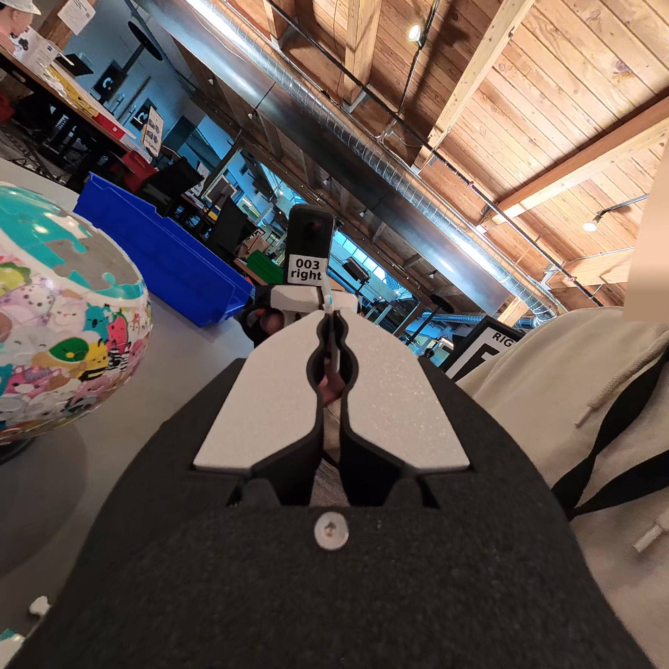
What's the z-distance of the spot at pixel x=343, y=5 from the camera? 293.8 cm
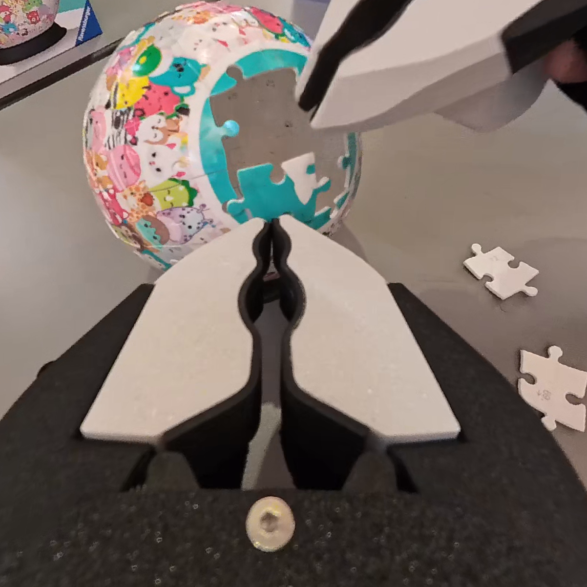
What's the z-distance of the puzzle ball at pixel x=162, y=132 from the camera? 12.6 cm
